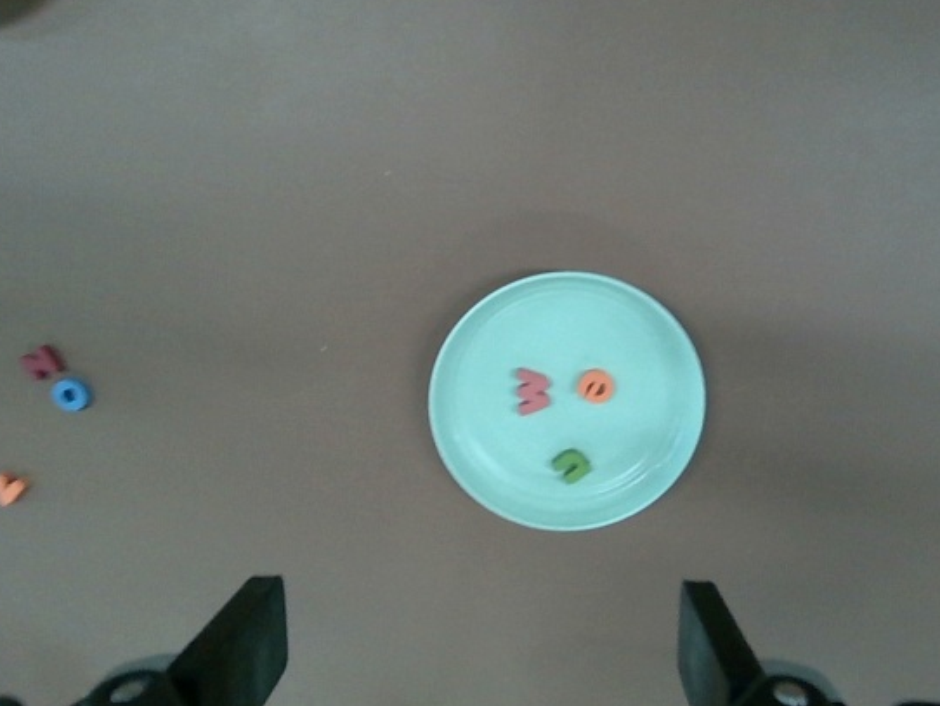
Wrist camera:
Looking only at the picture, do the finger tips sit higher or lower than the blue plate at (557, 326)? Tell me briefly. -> In the picture, the finger tips appear lower than the blue plate at (557, 326).
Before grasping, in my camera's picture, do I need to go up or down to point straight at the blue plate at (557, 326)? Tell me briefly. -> In the picture, up.
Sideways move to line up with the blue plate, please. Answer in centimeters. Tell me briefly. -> Around 3.1 cm to the right.
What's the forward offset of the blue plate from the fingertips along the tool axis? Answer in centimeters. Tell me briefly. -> Close to 33.0 cm.
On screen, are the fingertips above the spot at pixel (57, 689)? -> Yes.
